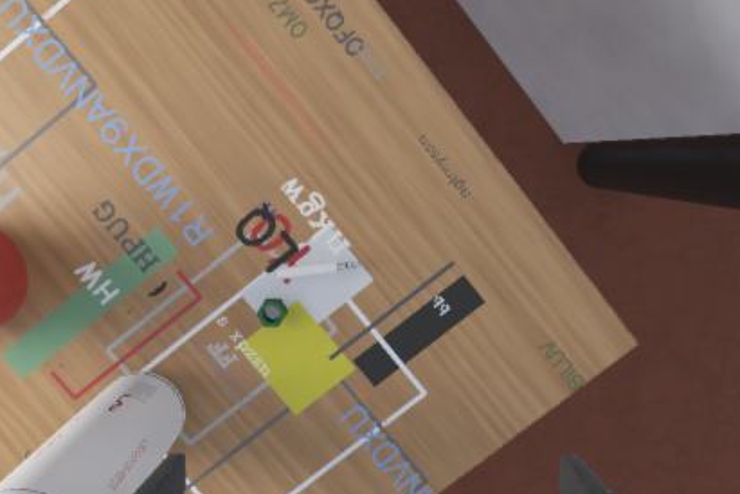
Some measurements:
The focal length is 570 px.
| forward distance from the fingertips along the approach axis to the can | 0.12 m |
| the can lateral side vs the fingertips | left |
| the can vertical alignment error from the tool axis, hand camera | down 0.08 m |
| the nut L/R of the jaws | left |
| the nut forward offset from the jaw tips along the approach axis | 0.23 m |
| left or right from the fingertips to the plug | left |
